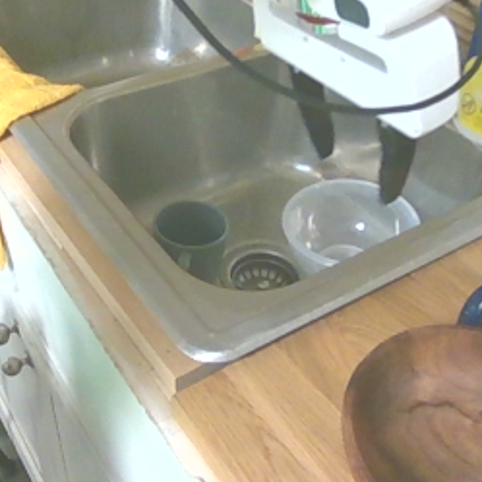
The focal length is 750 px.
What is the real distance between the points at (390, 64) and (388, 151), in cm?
8.7
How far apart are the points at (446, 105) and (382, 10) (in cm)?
8.4
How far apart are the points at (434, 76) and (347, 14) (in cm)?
6.8
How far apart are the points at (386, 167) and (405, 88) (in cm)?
10.3
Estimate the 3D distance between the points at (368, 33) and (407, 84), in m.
0.040
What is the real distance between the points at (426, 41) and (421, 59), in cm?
1.1
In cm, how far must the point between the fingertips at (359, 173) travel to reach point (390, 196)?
5.1
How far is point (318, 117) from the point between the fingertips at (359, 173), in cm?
5.8
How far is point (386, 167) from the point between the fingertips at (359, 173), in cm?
6.7
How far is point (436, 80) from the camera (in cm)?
47.9
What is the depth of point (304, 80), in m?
0.617
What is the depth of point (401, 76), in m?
0.475
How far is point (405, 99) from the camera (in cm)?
49.0
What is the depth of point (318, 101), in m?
0.630
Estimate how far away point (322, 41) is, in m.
0.551
